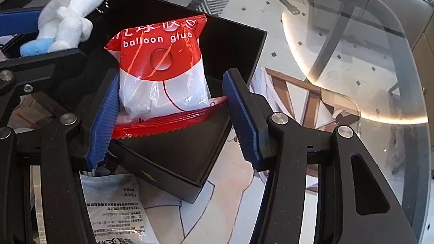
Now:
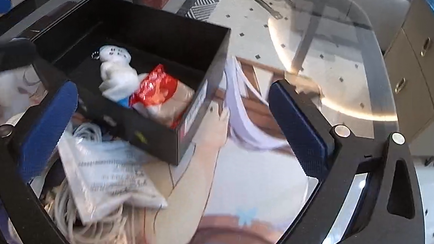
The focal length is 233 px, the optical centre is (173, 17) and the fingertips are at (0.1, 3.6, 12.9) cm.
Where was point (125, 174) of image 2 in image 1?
[118, 219]
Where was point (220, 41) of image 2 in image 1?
[256, 50]
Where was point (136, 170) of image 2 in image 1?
[133, 214]
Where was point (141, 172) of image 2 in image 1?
[140, 216]
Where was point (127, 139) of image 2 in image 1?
[131, 171]
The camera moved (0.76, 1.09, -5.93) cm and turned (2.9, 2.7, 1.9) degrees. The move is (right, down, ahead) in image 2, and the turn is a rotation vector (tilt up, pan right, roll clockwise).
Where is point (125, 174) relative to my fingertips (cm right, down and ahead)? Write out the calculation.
Match in image 1: (118, 219)
Lens distortion: too large to triangulate
Depth ≈ 14.9 cm
Right of the camera ≈ -3.8 cm
Down from the camera ≈ 12.3 cm
Offset = (right, down, depth) − fingertips = (-3.8, 12.3, 14.9) − (0.1, 3.6, 12.9) = (-3.9, 8.7, 2.0) cm
Between the fingers? no
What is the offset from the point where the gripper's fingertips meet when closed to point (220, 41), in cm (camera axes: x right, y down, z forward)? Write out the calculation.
Match in image 1: (256, 50)
Lens distortion: too large to triangulate
Depth ≈ 22.6 cm
Right of the camera = (x − centre x) × depth / focal length = (220 − 173) × 22.6 / 233 = 4.6 cm
Down from the camera = (y − centre y) × depth / focal length = (41 − 17) × 22.6 / 233 = 2.3 cm
Offset = (right, down, depth) − fingertips = (4.6, 2.3, 22.6) − (0.1, 3.6, 12.9) = (4.5, -1.3, 9.7) cm
Between the fingers? no
